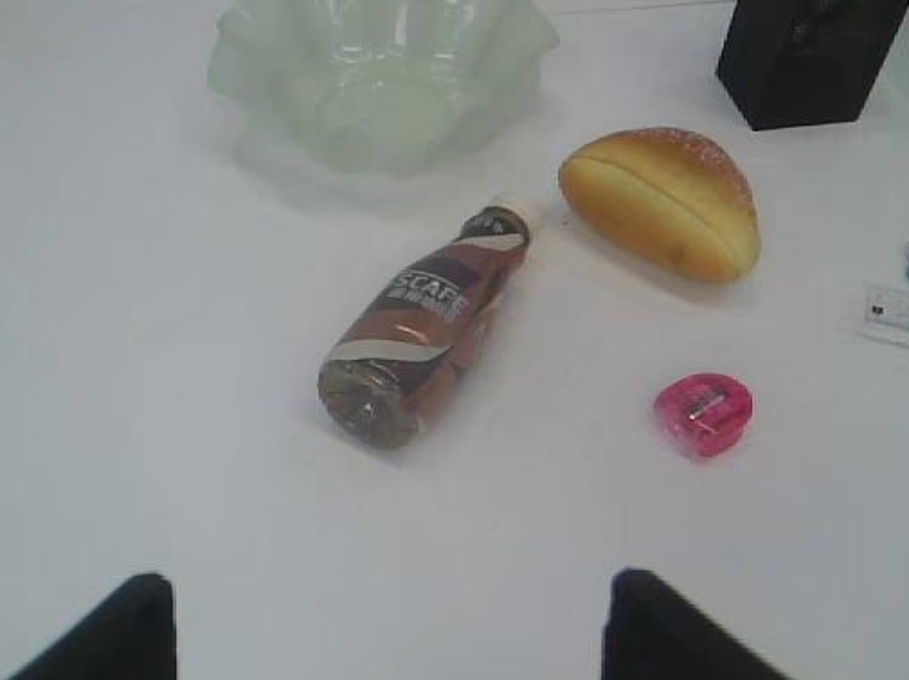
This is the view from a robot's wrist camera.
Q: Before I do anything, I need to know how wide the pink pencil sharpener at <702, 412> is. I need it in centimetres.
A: 4.3 cm, roughly.
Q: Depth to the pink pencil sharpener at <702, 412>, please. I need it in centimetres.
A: It's about 41.7 cm away.
